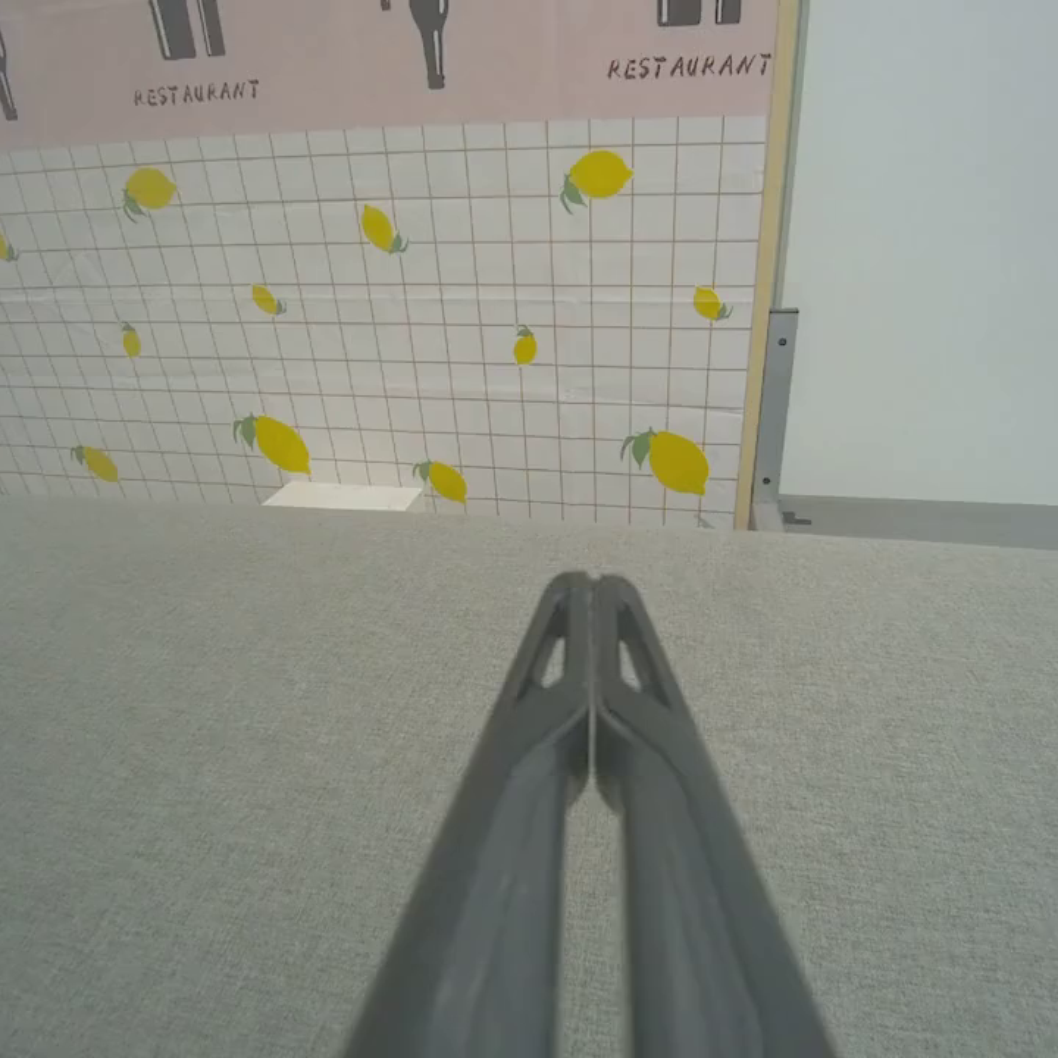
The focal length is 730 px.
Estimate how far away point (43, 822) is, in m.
0.284
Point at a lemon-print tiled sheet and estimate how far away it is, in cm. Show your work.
Position in the image: (300, 310)
Endpoints: (316, 479), (319, 131)
Size in the image = √((319 − 316)² + (479 − 131)²) = 348 px
Actual size ≈ 47.5 cm
Depth = focal length × actual size / size in the image = 730 × 47.5 / 348 = 99.6 cm
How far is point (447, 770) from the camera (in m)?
0.300
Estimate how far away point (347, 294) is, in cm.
96.7
